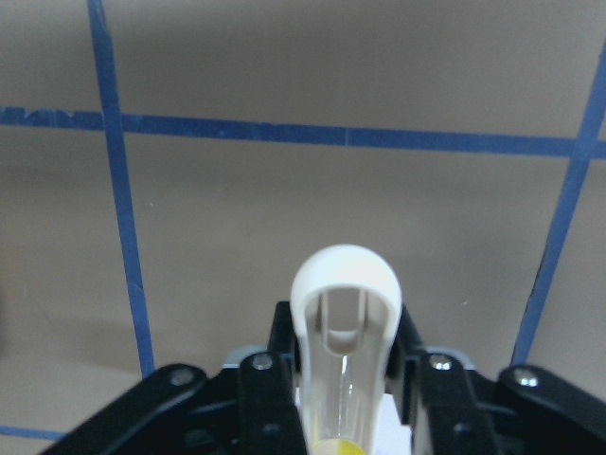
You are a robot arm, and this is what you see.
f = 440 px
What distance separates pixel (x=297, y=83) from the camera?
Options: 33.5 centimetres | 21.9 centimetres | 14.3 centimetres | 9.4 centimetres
21.9 centimetres

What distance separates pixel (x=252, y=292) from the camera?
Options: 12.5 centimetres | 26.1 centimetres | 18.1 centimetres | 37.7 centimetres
26.1 centimetres

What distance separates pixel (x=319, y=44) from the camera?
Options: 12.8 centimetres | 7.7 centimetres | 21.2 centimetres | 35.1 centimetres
21.2 centimetres

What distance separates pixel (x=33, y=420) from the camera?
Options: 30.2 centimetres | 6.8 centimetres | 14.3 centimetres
30.2 centimetres

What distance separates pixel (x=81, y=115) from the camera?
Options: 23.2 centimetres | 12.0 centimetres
23.2 centimetres

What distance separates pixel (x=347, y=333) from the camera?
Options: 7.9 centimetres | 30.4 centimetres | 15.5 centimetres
15.5 centimetres

